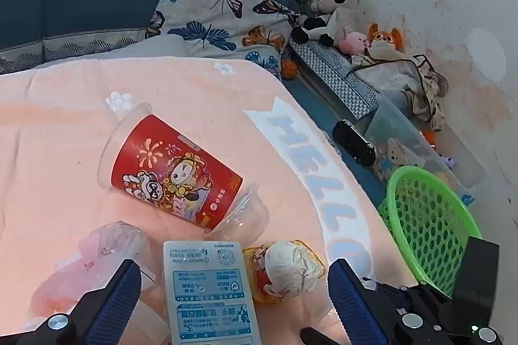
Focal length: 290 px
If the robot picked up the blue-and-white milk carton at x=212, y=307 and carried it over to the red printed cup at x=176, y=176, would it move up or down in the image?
up
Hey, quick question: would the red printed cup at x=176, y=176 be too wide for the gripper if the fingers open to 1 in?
yes
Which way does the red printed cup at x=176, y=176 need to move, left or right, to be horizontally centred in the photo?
right
